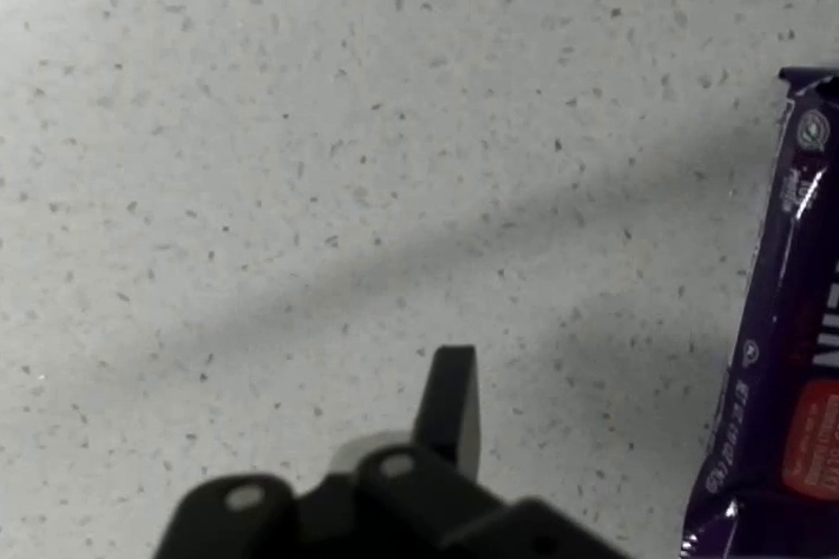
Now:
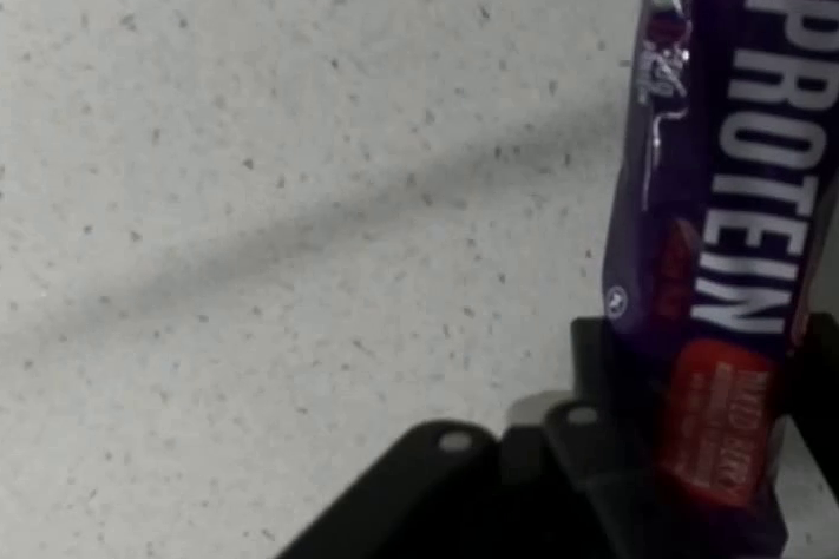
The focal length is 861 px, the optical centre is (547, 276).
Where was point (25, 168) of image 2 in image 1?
[230, 355]
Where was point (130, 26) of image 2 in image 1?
[333, 245]
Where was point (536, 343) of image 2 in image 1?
[658, 500]
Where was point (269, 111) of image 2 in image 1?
[442, 311]
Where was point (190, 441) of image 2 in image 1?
out of view
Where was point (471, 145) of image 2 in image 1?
[611, 338]
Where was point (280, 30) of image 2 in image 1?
[457, 248]
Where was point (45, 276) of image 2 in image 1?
[235, 444]
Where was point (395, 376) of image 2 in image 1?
hidden
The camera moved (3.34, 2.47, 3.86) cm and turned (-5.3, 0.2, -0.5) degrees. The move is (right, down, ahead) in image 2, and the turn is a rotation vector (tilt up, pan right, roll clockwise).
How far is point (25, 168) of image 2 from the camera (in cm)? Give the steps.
In image 1: (230, 355)
Lens distortion: small
With the camera's turn undone = (230, 355) rotated by (5.3, -0.2, 0.5) degrees = (228, 272)
Parallax in x = 228 − 25 = 203 px
Pixels from centre = 228 − 547 = -319 px
Depth = (focal length × move right − pixels from centre × move ahead) ÷ parallax = (861 × 3.34 − (-319) × 3.86) ÷ 203 = (2875.74 − (-1231.34)) ÷ 203 = 4107.08 ÷ 203 = 20.2 cm
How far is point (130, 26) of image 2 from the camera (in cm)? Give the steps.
In image 1: (333, 245)
Lens distortion: small
With the camera's turn undone = (333, 245) rotated by (5.3, -0.2, 0.5) degrees = (329, 163)
Parallax in x = 329 − 130 = 199 px
Pixels from centre = 329 − 547 = -218 px
Depth = (focal length × move right − pixels from centre × move ahead) ÷ parallax = (861 × 3.34 − (-218) × 3.86) ÷ 199 = (2875.74 − (-841.48)) ÷ 199 = 3717.22 ÷ 199 = 18.7 cm
